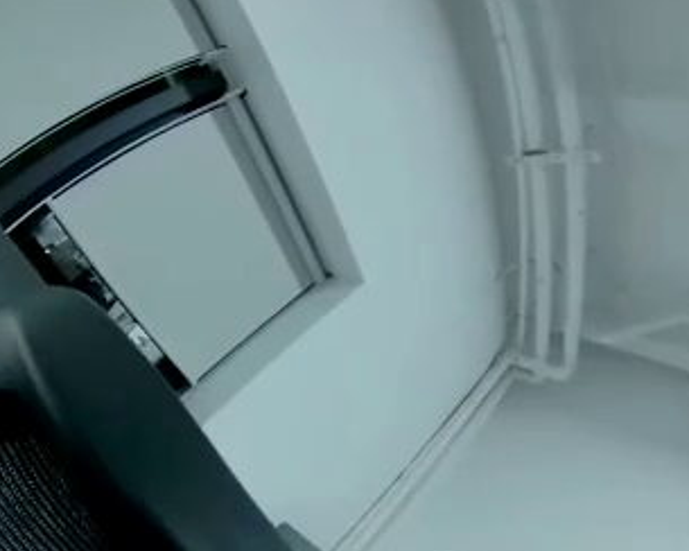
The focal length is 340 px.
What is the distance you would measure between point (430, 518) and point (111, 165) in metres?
2.033

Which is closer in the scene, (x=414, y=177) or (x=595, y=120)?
(x=414, y=177)

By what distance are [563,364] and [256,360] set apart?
5.899 ft

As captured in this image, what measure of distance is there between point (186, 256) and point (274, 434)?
619mm

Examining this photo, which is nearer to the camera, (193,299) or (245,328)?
(193,299)

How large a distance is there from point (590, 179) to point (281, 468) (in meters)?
2.333

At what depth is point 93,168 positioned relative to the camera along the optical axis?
2.673ft

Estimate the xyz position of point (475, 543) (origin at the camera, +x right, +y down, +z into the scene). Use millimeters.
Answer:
(697, 1307, 1303)

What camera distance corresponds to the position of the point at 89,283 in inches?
32.12

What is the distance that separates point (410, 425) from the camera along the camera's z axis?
1491mm

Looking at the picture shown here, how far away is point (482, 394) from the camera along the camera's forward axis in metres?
1.884

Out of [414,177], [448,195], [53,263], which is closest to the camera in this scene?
[53,263]

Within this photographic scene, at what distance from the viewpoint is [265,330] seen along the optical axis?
1147mm

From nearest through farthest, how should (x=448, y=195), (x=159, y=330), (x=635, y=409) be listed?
(x=159, y=330) < (x=448, y=195) < (x=635, y=409)

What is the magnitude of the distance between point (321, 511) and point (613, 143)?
2471mm

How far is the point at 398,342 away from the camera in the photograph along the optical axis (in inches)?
53.92

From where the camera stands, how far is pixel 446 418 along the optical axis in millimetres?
1720

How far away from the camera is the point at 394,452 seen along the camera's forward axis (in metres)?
1.434

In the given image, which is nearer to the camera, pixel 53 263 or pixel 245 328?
pixel 53 263

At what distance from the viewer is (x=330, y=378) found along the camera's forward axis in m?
1.136

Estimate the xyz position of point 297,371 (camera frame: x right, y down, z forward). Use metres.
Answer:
(-0.151, 0.296, 1.040)

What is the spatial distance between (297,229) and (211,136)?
0.400 meters

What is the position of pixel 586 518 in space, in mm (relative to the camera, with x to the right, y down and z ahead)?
(1294, 1149, 1238)
